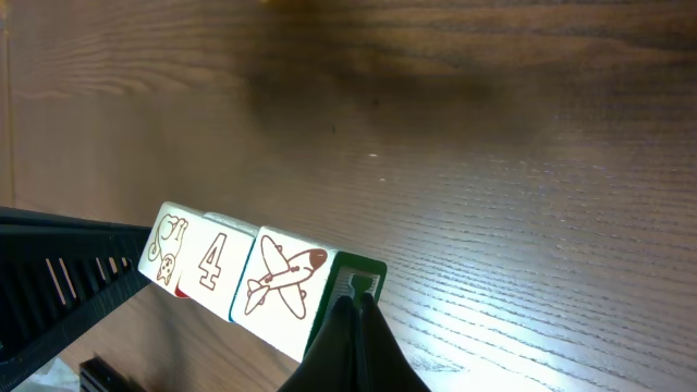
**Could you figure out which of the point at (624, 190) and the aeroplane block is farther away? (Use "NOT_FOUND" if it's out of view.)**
the point at (624, 190)

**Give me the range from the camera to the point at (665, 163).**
about 15.6 centimetres

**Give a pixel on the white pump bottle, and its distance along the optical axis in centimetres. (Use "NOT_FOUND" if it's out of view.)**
NOT_FOUND

